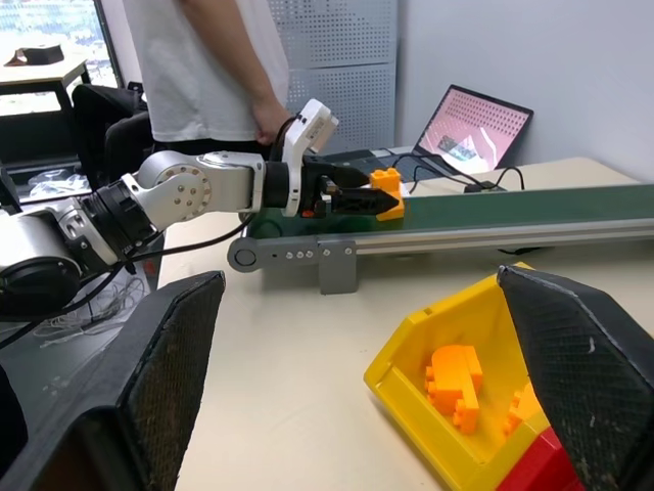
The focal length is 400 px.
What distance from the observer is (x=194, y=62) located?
2.655ft

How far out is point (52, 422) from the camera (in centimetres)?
5.4

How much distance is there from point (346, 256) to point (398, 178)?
10.8 centimetres

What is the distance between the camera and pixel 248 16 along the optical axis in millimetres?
811

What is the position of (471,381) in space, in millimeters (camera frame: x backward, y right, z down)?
(-304, 114, 103)

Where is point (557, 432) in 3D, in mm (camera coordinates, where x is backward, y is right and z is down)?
(-78, 46, 37)

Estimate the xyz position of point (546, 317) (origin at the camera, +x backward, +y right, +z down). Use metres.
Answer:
(-0.083, 0.046, 0.015)

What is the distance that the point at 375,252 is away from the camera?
0.430 meters

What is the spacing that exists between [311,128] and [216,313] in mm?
313

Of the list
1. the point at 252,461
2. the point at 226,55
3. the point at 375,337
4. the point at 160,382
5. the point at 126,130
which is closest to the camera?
the point at 160,382

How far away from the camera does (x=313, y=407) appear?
332 millimetres

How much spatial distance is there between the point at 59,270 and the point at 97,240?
4.1 cm

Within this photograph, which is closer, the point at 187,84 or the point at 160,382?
the point at 160,382

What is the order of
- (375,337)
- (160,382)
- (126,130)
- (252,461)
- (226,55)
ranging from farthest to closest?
(126,130)
(226,55)
(375,337)
(252,461)
(160,382)

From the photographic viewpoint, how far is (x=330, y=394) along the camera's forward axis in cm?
34.1

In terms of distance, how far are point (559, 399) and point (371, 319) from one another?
345mm

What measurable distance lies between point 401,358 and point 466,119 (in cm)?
102.7

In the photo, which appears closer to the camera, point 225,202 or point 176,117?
point 225,202

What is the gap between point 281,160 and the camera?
1.442 feet

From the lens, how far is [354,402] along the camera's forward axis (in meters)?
0.332

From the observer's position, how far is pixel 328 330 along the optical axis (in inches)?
16.06

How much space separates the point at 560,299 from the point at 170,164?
1.078 feet

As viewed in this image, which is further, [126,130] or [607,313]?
[126,130]
